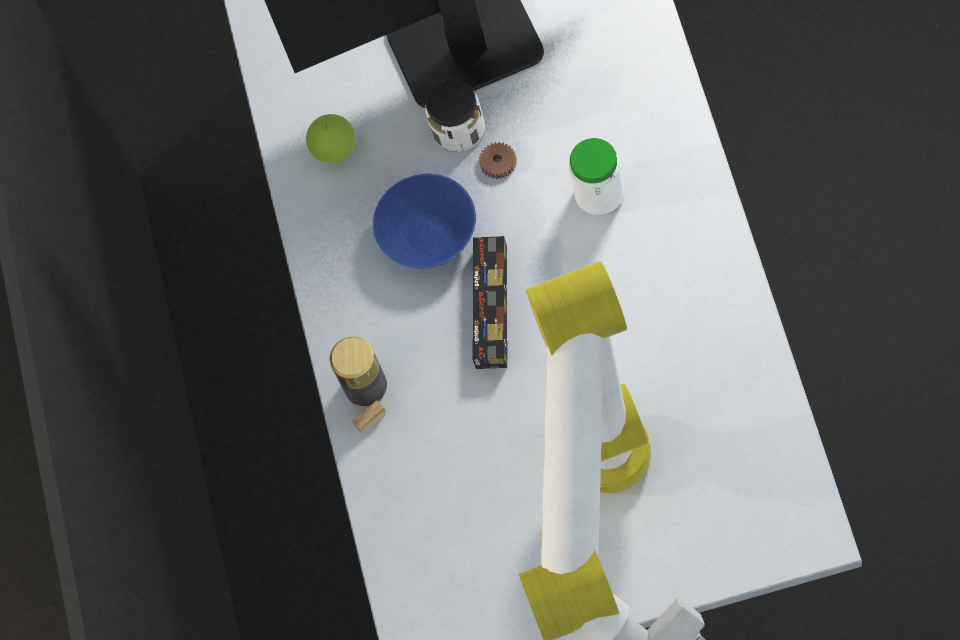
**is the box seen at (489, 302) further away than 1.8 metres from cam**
Yes.

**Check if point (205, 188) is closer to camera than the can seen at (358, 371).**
No.

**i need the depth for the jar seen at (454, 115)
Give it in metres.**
3.6 metres.

